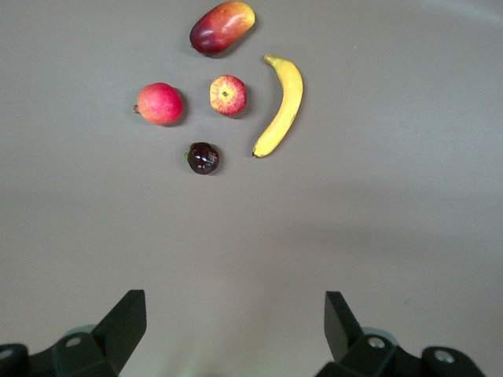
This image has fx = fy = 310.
> How far does the hand need to go straight ahead to be even with the apple @ (228, 89)? Tell me briefly.
I'd say 38.3 cm.
> Would the gripper have to move left or right to meet the apple @ (228, 89)? Tell me briefly.
Looks like left.
> in my own camera frame should I move up or down so I'm pointing straight at the apple @ (228, 89)
Tell me briefly.
Shift up.
